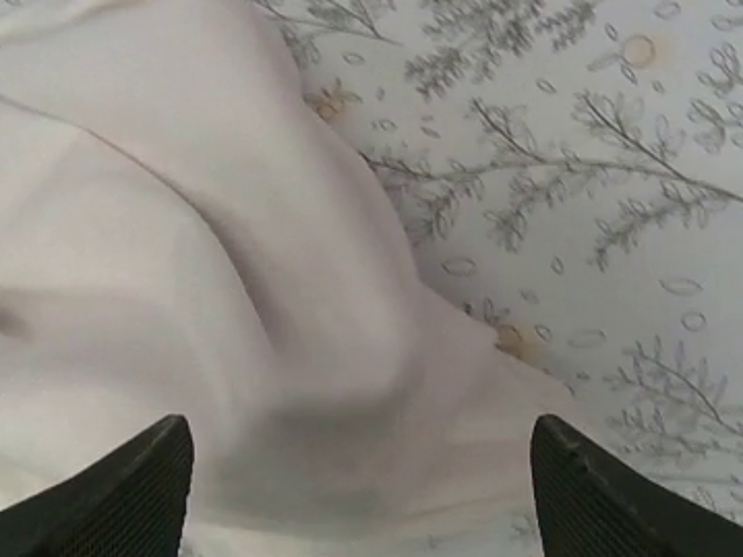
How far forward must the end effector still travel before its fingertips come level with the white cloth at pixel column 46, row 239 (cm)? 8.4cm.
Estimate the left/right move needed to align the gripper with the white cloth. (in cm) Left by 8.9cm.
